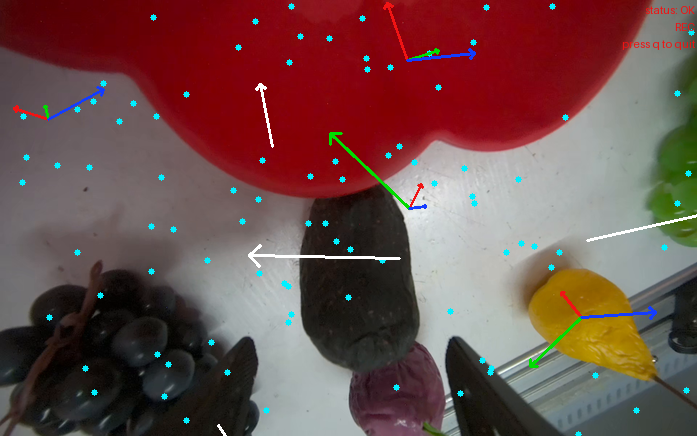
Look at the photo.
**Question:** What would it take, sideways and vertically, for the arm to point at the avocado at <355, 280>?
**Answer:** right by 3 millimetres, up by 24 millimetres

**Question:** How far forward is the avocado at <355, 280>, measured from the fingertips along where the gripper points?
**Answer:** 13 millimetres

